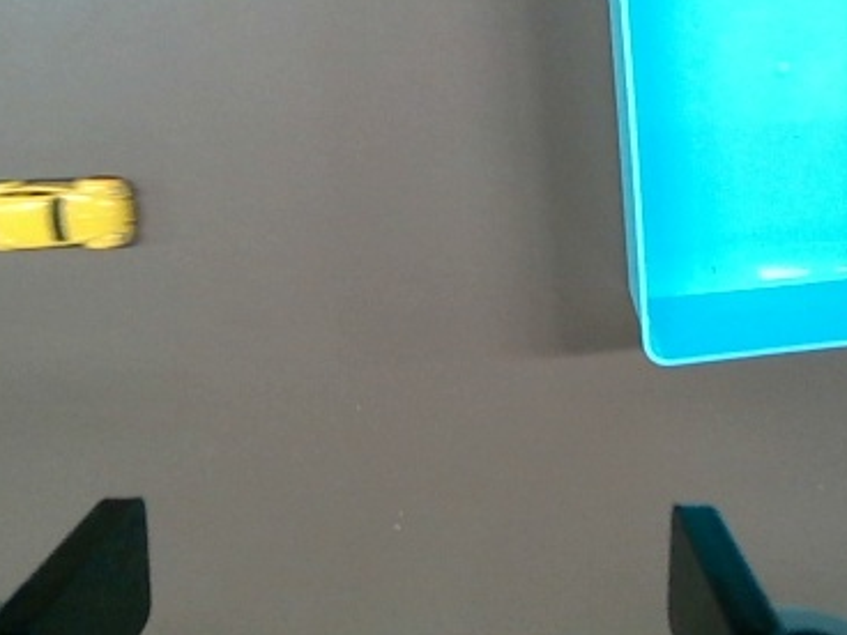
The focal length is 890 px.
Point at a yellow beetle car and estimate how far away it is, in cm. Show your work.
Pixel: (86, 212)
Edges: (47, 180), (47, 247)
Span in the image = 247 - 180 = 67 px
Actual span ≈ 4.5 cm
Depth = focal length * actual span / span in the image = 890 * 4.5 / 67 = 59.8 cm
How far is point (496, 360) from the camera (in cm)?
63.1
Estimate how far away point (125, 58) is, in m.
0.592
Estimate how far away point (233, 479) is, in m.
0.645
